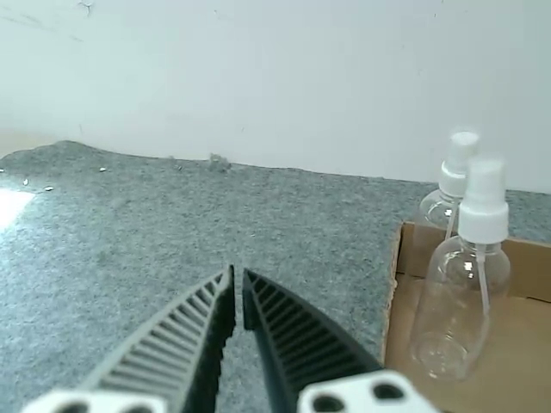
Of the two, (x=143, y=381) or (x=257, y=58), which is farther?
(x=257, y=58)

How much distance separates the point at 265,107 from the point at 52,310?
0.34m

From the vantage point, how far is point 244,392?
29.3 centimetres

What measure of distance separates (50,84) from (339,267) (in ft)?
1.71

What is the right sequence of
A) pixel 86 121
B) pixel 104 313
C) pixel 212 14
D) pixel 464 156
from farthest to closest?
1. pixel 86 121
2. pixel 212 14
3. pixel 104 313
4. pixel 464 156

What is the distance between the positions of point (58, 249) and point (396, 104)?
432mm

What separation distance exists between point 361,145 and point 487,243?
12.32 inches

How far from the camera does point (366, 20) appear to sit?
1.424 ft

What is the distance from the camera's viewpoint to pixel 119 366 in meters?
0.09

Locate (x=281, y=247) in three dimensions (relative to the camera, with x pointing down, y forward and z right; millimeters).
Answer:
(42, 431, 8)

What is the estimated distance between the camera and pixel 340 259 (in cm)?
41.3

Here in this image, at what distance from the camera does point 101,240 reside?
447 millimetres

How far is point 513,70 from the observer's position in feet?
1.40

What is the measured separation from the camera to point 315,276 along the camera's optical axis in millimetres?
396

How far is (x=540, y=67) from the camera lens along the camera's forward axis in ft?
1.37

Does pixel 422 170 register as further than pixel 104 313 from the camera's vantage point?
Yes

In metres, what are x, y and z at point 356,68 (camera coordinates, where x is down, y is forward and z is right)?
(-0.169, 0.468, 0.099)

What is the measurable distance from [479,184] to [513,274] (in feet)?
0.55

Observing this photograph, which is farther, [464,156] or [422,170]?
[422,170]

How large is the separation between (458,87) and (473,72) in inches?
0.82

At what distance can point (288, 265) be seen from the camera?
40.9 centimetres

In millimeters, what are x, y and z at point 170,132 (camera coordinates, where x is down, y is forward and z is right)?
(-117, 592, -158)

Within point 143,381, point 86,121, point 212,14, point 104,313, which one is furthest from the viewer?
point 86,121
